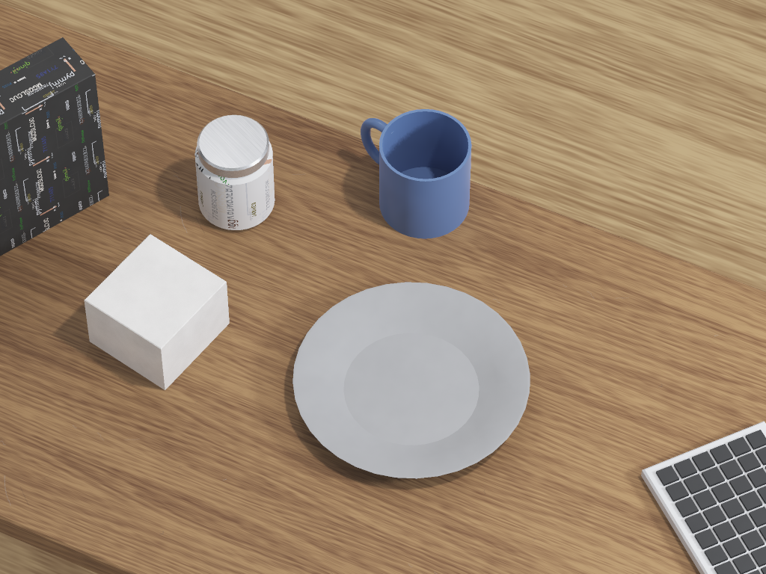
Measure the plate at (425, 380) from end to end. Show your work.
Physical size ~ 22.4 cm
Endpoints: (293, 375), (529, 385)
Size in pixels = sqrt((529 - 293)**2 + (385 - 375)**2) = 236 px
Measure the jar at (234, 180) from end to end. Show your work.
Physical size ~ 11.5 cm
Endpoints: (232, 115), (237, 229)
Size in pixels = sqrt((237 - 232)**2 + (229 - 115)**2) = 114 px
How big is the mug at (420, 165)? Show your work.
Physical size ~ 12.7 cm
Endpoints: (410, 110), (434, 237)
Size in pixels = sqrt((434 - 410)**2 + (237 - 110)**2) = 129 px
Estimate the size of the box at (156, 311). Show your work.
Physical size ~ 12.3 cm
Endpoints: (113, 357), (201, 266)
Size in pixels = sqrt((201 - 113)**2 + (357 - 266)**2) = 127 px
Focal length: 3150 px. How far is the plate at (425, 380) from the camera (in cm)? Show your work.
Depth = focal length * physical size / size in pixels = 3150 * 22.4 / 236 = 299.0 cm
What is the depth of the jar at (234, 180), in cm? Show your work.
Depth = focal length * physical size / size in pixels = 3150 * 11.5 / 114 = 317.8 cm
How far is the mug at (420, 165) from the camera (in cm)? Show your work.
Depth = focal length * physical size / size in pixels = 3150 * 12.7 / 129 = 310.1 cm
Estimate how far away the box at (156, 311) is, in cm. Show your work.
Depth = focal length * physical size / size in pixels = 3150 * 12.3 / 127 = 305.1 cm
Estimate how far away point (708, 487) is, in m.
2.928
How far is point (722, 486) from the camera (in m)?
2.925
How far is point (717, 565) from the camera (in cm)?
287.9
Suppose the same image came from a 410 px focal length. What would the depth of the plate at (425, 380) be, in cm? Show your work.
Depth = focal length * physical size / size in pixels = 410 * 22.4 / 236 = 38.9 cm
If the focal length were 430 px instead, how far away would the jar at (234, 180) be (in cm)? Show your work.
Depth = focal length * physical size / size in pixels = 430 * 11.5 / 114 = 43.4 cm
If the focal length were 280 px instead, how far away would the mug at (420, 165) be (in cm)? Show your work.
Depth = focal length * physical size / size in pixels = 280 * 12.7 / 129 = 27.6 cm
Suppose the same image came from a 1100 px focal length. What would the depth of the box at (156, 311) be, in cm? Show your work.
Depth = focal length * physical size / size in pixels = 1100 * 12.3 / 127 = 106.5 cm
